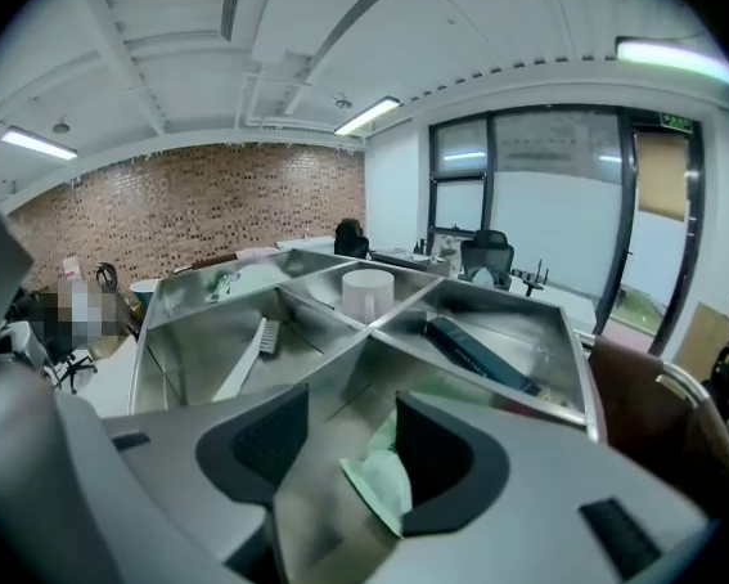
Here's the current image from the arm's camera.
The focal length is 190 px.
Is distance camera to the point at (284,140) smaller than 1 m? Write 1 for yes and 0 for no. 0
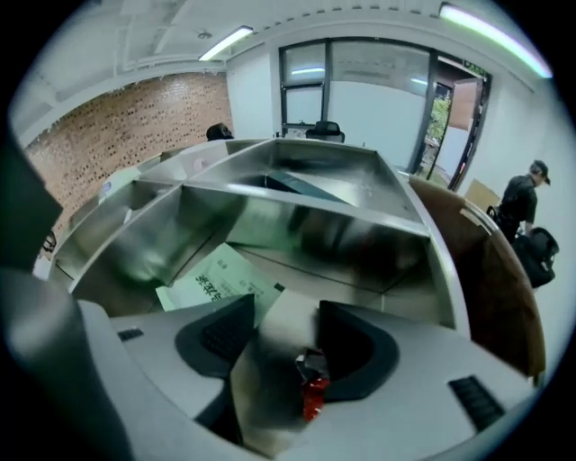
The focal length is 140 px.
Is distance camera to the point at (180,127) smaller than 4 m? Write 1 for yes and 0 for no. 1
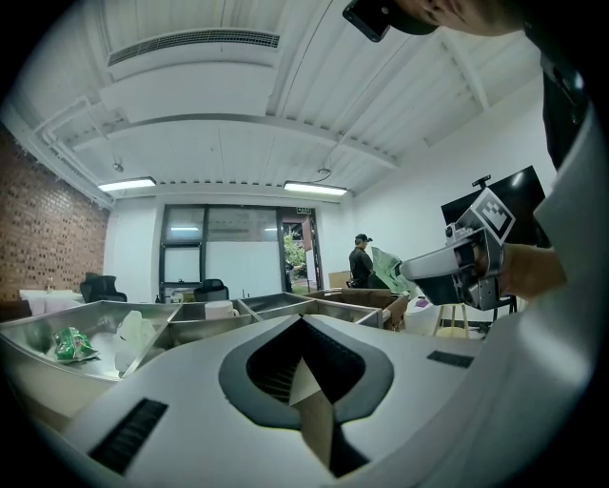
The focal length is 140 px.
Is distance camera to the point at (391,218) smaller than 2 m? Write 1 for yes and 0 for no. 0
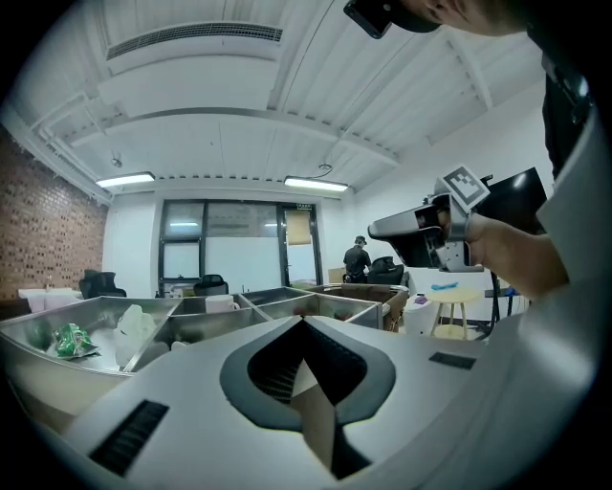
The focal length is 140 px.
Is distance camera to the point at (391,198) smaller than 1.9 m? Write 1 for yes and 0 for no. 0
